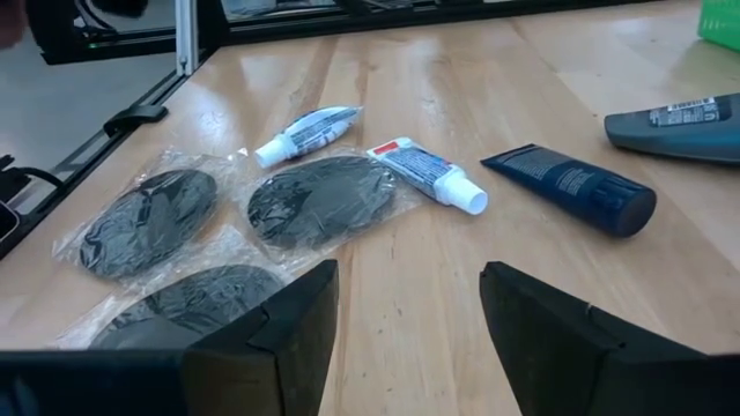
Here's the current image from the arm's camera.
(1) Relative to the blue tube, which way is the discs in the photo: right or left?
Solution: left
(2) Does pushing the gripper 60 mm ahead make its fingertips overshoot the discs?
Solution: no
